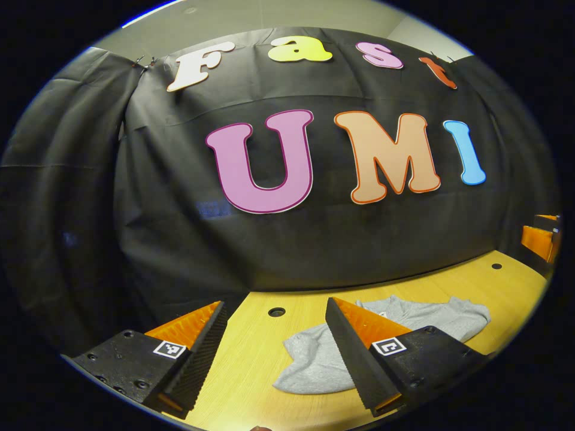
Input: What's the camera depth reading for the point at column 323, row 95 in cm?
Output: ~47.6 centimetres
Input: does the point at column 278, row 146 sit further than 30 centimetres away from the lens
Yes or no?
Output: Yes
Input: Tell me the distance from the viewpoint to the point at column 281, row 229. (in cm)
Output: ~55.1 centimetres
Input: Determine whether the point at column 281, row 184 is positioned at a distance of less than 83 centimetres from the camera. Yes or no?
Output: Yes
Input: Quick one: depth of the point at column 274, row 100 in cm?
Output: ~48.9 centimetres
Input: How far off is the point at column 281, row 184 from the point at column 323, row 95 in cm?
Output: ~35.2 centimetres
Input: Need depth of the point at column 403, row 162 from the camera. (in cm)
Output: ~48.7 centimetres
